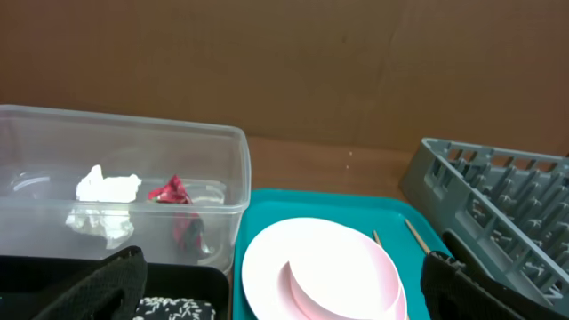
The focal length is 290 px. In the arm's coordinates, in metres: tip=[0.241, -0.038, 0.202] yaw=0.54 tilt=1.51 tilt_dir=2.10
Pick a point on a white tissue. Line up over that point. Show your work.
White tissue: at (108, 223)
Spot straight below the gripper: below the picture
Gap right in the picture ~ -0.143 m
Gap up in the picture ~ 0.141 m
Picture right, in the arm's axes = (cos(yaw), sin(yaw)) = (cos(0.54), sin(0.54)) = (0.858, 0.514)
Picture up, in the arm's axes = (-sin(yaw), cos(yaw)) = (-0.514, 0.858)
Move = gap right * picture right + gap up * picture up = -0.143 * (0.858, 0.514) + 0.141 * (-0.514, 0.858) = (-0.195, 0.047) m
Target = tip + move = (0.241, -0.038) + (-0.195, 0.047) = (0.046, 0.009) m
Distance to move = sqrt((-0.195)**2 + 0.047**2) = 0.201 m
Already lined up (within 0.02 m)? 0.201 >= 0.02, so no
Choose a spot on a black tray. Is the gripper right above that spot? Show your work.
Black tray: at (28, 274)
Spot straight below the gripper: below the picture
Gap right in the picture ~ -0.203 m
Gap up in the picture ~ 0.110 m
Picture right, in the arm's axes = (cos(yaw), sin(yaw)) = (cos(0.54), sin(0.54)) = (0.858, 0.514)
Picture up, in the arm's axes = (-sin(yaw), cos(yaw)) = (-0.514, 0.858)
Move = gap right * picture right + gap up * picture up = -0.203 * (0.858, 0.514) + 0.110 * (-0.514, 0.858) = (-0.231, -0.010) m
Target = tip + move = (0.241, -0.038) + (-0.231, -0.010) = (0.010, -0.048) m
Distance to move = sqrt((-0.231)**2 + (-0.010)**2) = 0.231 m
Lined up (within 0.02 m)? 0.231 >= 0.02, so no
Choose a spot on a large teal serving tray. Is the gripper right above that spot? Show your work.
Large teal serving tray: at (368, 213)
Spot straight below the gripper: below the picture
Gap right in the picture ~ 0.179 m
Gap up in the picture ~ 0.304 m
Picture right, in the arm's axes = (cos(yaw), sin(yaw)) = (cos(0.54), sin(0.54)) = (0.858, 0.514)
Picture up, in the arm's axes = (-sin(yaw), cos(yaw)) = (-0.514, 0.858)
Move = gap right * picture right + gap up * picture up = 0.179 * (0.858, 0.514) + 0.304 * (-0.514, 0.858) = (-0.003, 0.353) m
Target = tip + move = (0.241, -0.038) + (-0.003, 0.353) = (0.238, 0.315) m
Distance to move = sqrt((-0.003)**2 + 0.353**2) = 0.353 m
Lined up (within 0.02 m)? 0.353 >= 0.02, so no
